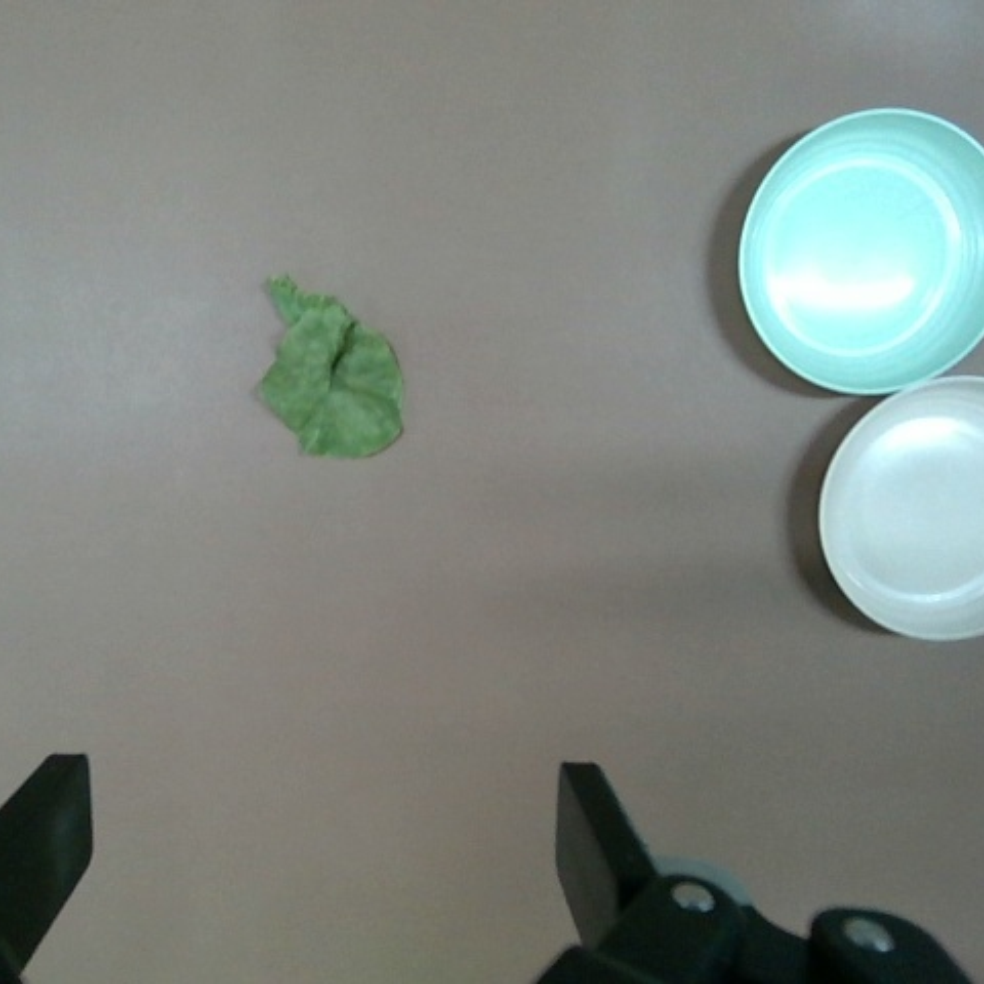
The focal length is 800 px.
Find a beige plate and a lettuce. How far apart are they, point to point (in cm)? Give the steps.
Beige plate: pixel (935, 509), depth ~ 60.6 cm
Lettuce: pixel (335, 380), depth ~ 59.6 cm
Difference across the image ~ 47.2 cm
Depth difference = 60.6 - 59.6 = 1.0 cm
Total distance = sqrt(difference across the image**2 + depth difference**2) = sqrt(47.2**2 + 1.0**2) = 47.2 cm
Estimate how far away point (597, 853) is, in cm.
12.1
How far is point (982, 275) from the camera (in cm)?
57.0
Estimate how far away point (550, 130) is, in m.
0.580
